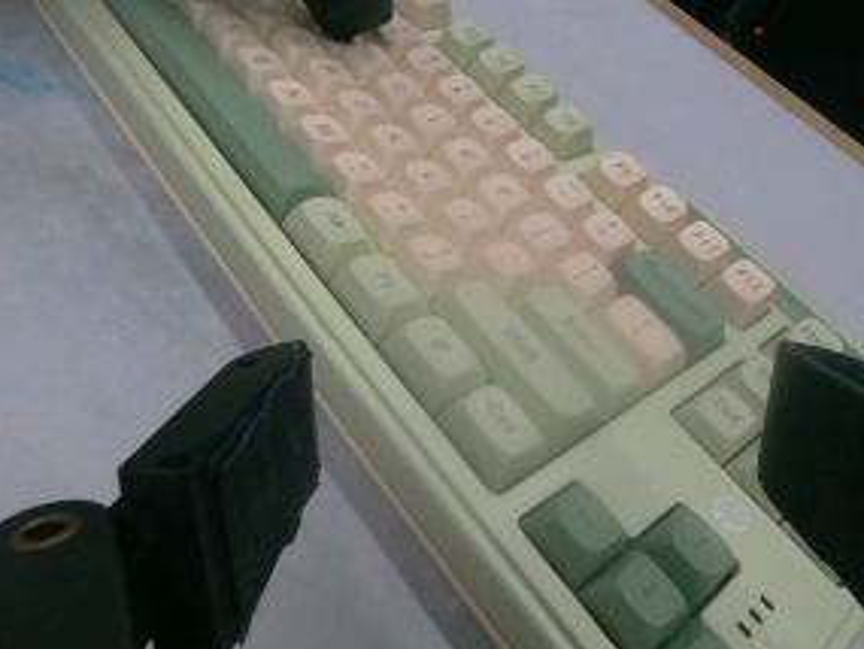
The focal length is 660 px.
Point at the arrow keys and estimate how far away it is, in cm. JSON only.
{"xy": [650, 583], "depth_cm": 13.6}
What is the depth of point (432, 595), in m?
0.149
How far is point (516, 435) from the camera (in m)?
0.149
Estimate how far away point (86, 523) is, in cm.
6.5
